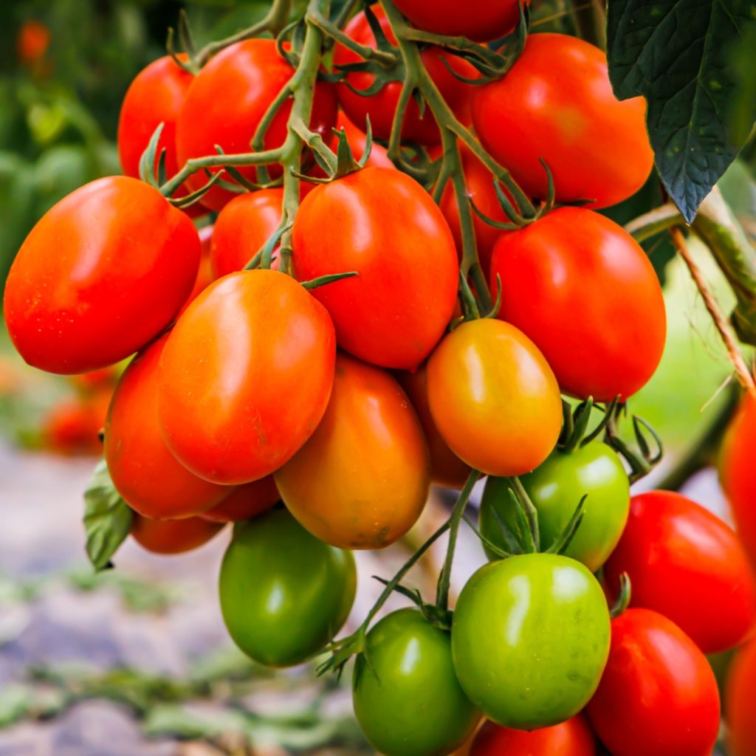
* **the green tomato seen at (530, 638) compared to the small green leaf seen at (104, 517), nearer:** The green tomato
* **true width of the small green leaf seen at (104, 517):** 19 mm
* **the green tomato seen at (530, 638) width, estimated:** 47 mm
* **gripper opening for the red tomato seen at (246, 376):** 50 mm
